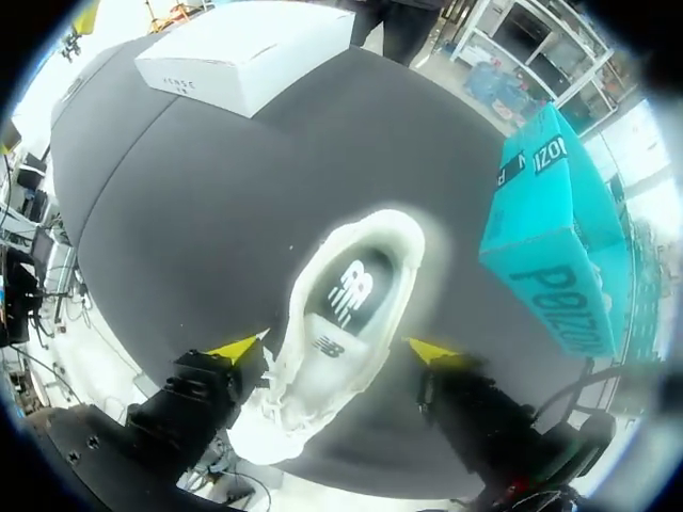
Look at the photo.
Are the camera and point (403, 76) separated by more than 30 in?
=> Nope
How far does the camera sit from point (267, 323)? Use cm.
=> 23.1 cm.
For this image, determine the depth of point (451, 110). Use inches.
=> I'd estimate 12.3 in.
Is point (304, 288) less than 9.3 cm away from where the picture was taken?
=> Nope
